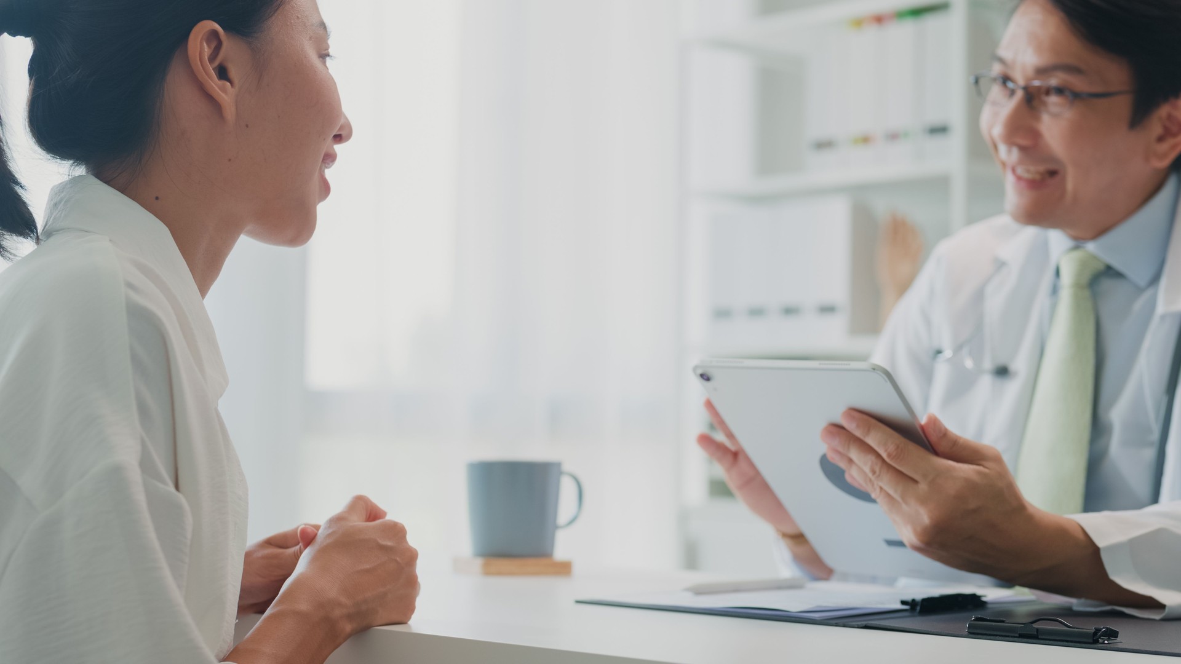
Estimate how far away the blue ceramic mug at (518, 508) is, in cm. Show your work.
Edges: (468, 504), (581, 504)
Actual span: about 13.5 cm
Span in the image = 581 - 468 = 113 px
Focal length: about 1070 px
Distance from the camera = focal length * actual span / span in the image = 1070 * 13.5 / 113 = 127.8 cm
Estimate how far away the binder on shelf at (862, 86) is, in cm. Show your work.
Edges: (862, 27), (862, 164)
Actual span: about 31.7 cm
Span in the image = 164 - 27 = 137 px
Distance from the camera = focal length * actual span / span in the image = 1070 * 31.7 / 137 = 247.6 cm
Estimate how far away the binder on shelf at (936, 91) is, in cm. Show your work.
Edges: (935, 8), (935, 161)
Actual span: about 33.6 cm
Span in the image = 161 - 8 = 153 px
Distance from the camera = focal length * actual span / span in the image = 1070 * 33.6 / 153 = 235.0 cm
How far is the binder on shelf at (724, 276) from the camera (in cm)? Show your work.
Edges: (724, 211), (729, 326)
Actual span: about 28.3 cm
Span in the image = sqrt((729 - 724)^2 + (326 - 211)^2) = 115 px
Distance from the camera = focal length * actual span / span in the image = 1070 * 28.3 / 115 = 263.3 cm
